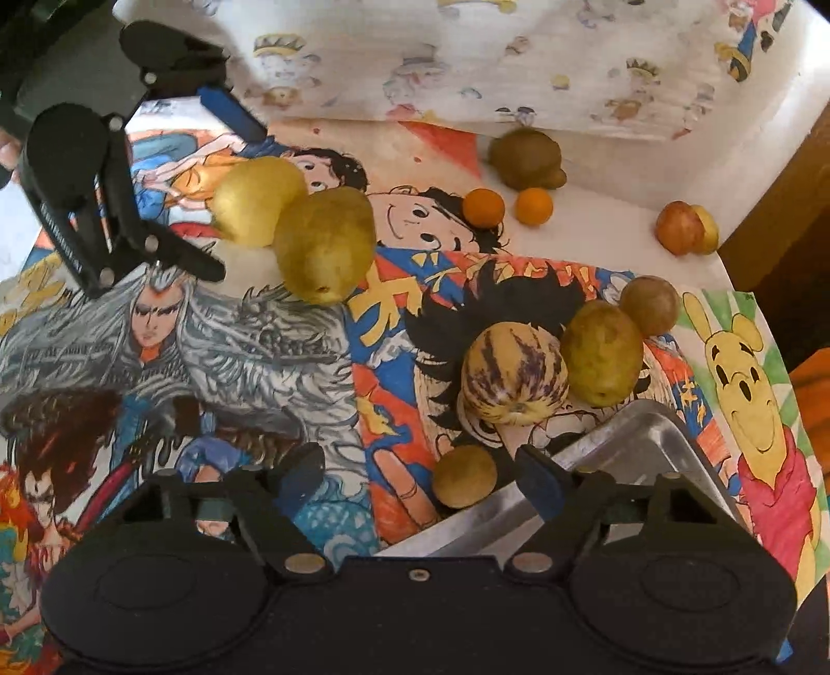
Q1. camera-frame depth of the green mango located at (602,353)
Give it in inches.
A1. 7 inches.

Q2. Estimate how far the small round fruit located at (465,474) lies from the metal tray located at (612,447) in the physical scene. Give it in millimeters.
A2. 101 millimeters.

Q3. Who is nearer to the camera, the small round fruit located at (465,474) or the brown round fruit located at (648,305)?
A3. The small round fruit.

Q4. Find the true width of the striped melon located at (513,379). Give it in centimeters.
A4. 5 centimeters.

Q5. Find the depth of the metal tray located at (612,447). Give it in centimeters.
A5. 20 centimeters.

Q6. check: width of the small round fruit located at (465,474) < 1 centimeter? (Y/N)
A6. N.

